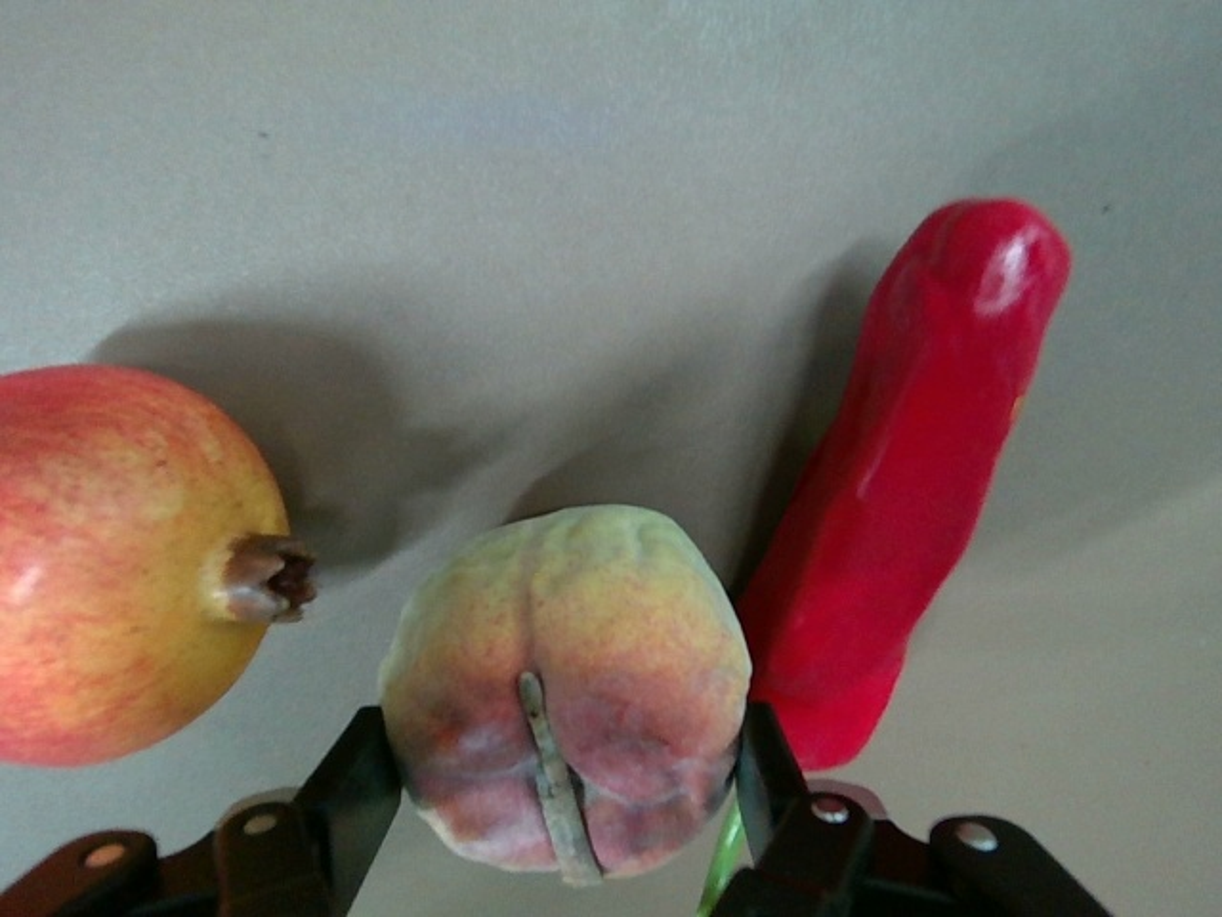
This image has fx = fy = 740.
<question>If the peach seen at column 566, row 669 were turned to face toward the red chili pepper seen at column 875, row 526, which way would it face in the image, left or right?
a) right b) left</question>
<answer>a)</answer>
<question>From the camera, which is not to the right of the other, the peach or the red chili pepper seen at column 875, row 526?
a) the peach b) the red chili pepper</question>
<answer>a)</answer>
